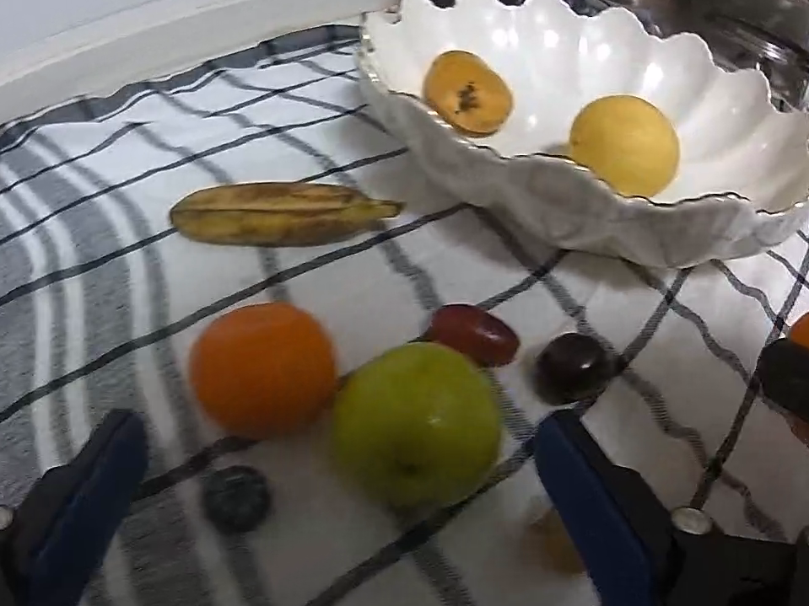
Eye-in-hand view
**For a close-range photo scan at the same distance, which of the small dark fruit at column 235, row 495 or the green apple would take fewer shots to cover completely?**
The small dark fruit.

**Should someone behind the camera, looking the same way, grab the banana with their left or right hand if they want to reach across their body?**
Right.

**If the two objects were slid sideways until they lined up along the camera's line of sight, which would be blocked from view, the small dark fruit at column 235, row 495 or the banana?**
The banana.

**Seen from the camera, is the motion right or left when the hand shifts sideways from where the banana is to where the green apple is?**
Right.

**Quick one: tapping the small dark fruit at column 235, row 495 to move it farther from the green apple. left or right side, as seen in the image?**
Right.

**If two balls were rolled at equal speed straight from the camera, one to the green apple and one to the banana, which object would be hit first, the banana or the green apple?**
The green apple.

